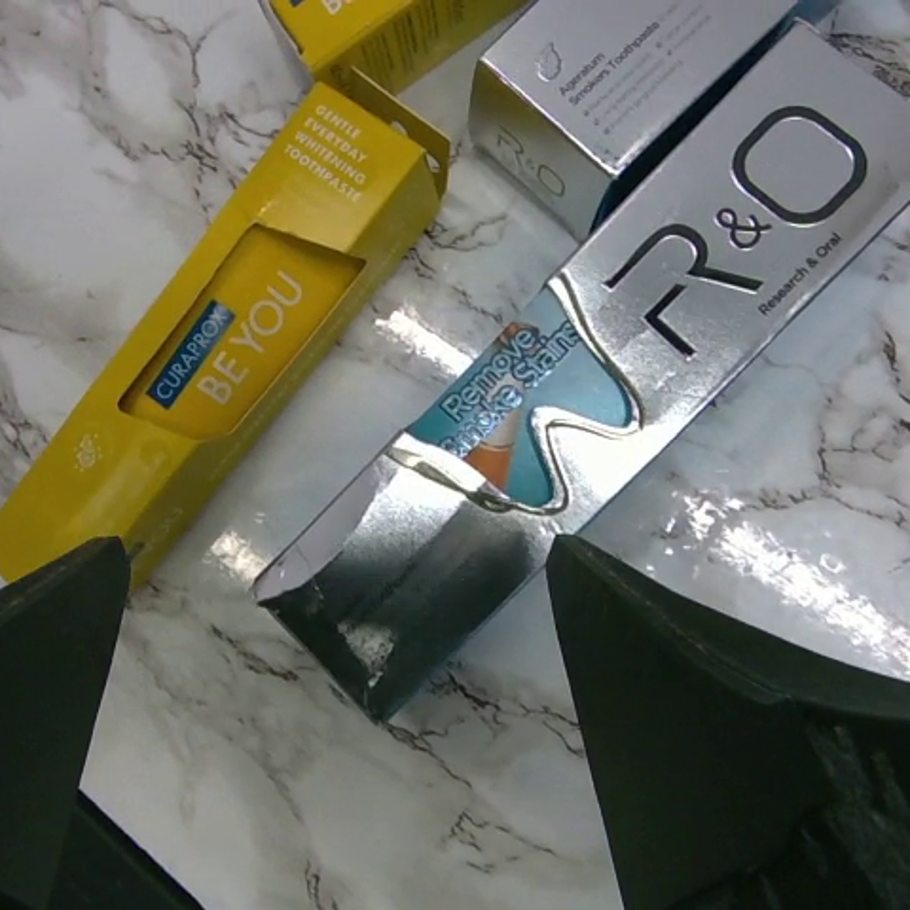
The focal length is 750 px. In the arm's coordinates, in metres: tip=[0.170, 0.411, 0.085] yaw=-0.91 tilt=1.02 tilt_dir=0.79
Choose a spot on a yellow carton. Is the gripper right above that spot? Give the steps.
Yellow carton: pixel (344, 194)
Where the gripper would land: (361, 557)
Error right in the image ≈ -0.004 m
Error up in the image ≈ 0.093 m
Image right, in the arm's axes = (cos(yaw), sin(yaw)) = (cos(-0.91), sin(-0.91)) = (0.614, -0.790)
Image up, in the arm's axes = (-sin(yaw), cos(yaw)) = (0.790, 0.614)
Move = error right × image right + error up × image up = -0.004 × (0.614, -0.790) + 0.093 × (0.790, 0.614) = (0.071, 0.060) m
Target = tip + move = (0.170, 0.411) + (0.071, 0.060) = (0.241, 0.471) m
Distance to move = √(0.071² + 0.060²) = 0.093 m
Lined up (within 0.02 m)? 0.093 ≥ 0.02, so no
